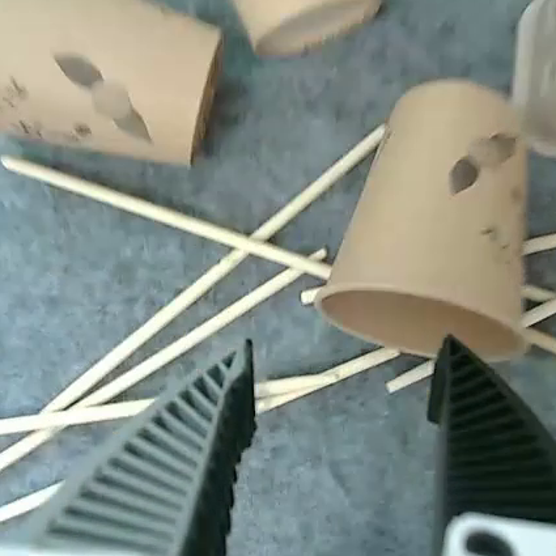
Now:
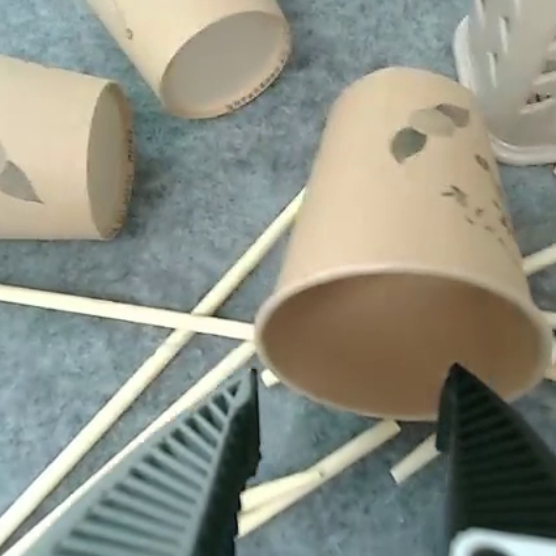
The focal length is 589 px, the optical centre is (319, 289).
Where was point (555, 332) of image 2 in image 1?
[533, 305]
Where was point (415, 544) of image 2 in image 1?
[392, 431]
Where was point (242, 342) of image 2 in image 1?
[290, 265]
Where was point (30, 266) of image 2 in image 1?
[117, 166]
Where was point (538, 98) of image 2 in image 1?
out of view
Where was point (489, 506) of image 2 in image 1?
on the gripper
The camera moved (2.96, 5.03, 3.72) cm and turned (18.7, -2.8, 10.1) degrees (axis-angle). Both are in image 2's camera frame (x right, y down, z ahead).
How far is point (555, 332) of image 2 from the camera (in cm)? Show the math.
In image 1: (533, 305)
Lens distortion: small
With the camera's turn undone = (533, 305) rotated by (-18.7, 2.8, -10.1) degrees = (596, 463)
Shift in y = 463 - 332 = 131 px
Pixels from centre = 463 - 289 = 174 px
Depth = (focal length * move down - pixels from centre * move ahead) / shift = (589 * 5.03 - 174 * 3.72) / 131 = (2962.67 - 647.28) / 131 = 2315.39 / 131 = 17.7 cm
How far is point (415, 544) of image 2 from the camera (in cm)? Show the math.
In image 1: (392, 431)
Lens distortion: small
With the camera's turn undone = (392, 431) rotated by (-18.7, 2.8, -10.1) degrees = (481, 641)
Shift in y = 641 - 544 = 97 px
Pixels from centre = 641 - 289 = 352 px
Depth = (focal length * move down - pixels from centre * move ahead) / shift = (589 * 5.03 - 352 * 3.72) / 97 = (2962.67 - 1309.44) / 97 = 1653.23 / 97 = 17.0 cm
